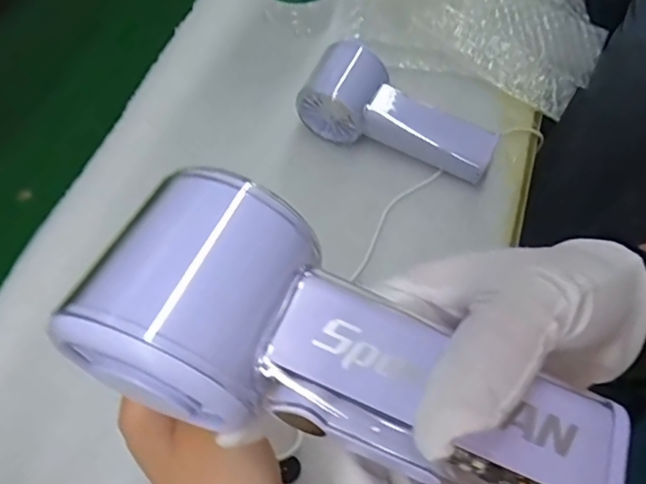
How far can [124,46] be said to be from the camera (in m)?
0.47

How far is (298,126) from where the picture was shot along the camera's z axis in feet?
1.40

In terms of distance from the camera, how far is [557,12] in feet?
1.53

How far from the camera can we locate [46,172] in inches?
19.08

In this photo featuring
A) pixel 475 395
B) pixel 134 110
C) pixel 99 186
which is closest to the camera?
pixel 475 395

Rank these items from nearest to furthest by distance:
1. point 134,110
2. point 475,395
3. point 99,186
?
point 475,395, point 99,186, point 134,110

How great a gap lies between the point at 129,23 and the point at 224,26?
81 mm

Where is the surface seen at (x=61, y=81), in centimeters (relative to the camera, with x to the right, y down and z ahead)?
(-22.5, -13.9, 47.1)

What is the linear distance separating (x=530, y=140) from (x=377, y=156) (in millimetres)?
130

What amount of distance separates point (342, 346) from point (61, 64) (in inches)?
17.18

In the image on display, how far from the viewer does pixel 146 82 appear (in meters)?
0.46

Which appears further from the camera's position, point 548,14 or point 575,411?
point 548,14

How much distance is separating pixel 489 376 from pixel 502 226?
289 mm

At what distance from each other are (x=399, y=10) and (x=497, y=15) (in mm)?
85

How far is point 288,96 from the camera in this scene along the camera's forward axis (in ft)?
1.45

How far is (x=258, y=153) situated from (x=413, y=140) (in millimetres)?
126

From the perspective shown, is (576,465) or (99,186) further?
(99,186)

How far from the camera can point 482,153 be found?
0.38 m

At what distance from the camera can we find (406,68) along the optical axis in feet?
1.50

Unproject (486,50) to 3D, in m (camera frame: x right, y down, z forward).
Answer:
(0.139, -0.162, 0.435)

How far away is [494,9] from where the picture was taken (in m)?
0.44

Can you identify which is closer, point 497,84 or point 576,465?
point 576,465

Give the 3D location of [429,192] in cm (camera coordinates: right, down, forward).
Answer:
(8.4, -3.9, 40.4)
